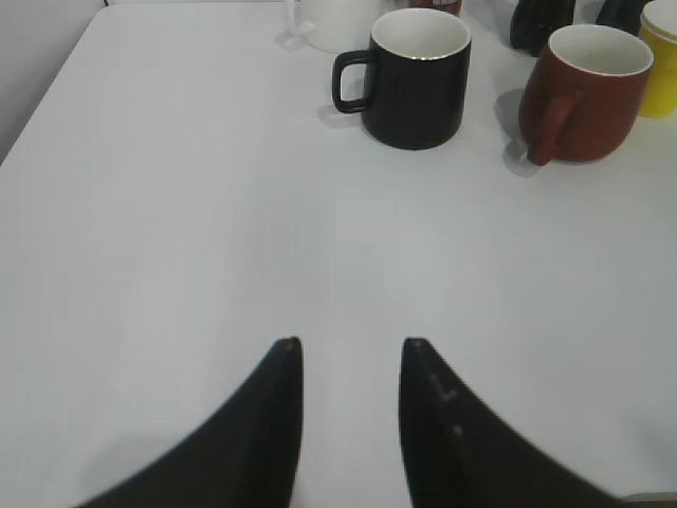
For the fingertips to be even with the dark red mug seen at <582, 101>, the arm must advance 30.3 cm.
In the camera picture, the vertical way to aim at the dark red mug seen at <582, 101> is up.
Aligning the TCP with the dark red mug seen at <582, 101> requires a shift to the right.
